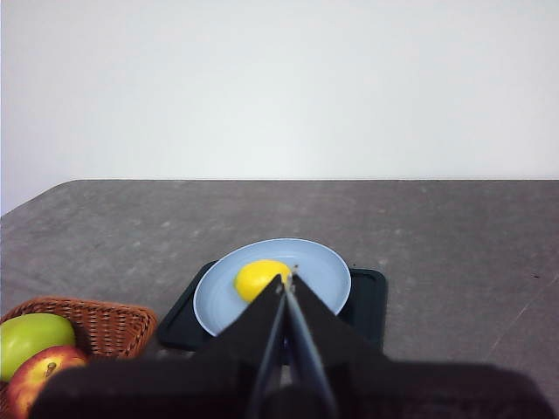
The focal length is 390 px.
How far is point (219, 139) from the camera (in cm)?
85.2
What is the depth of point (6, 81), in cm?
93.5
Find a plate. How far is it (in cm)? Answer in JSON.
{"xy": [218, 303], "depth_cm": 50.4}
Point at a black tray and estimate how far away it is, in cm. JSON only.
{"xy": [179, 331], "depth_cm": 48.0}
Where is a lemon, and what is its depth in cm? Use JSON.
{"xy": [257, 274], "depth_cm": 46.7}
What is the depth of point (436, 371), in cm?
5.7
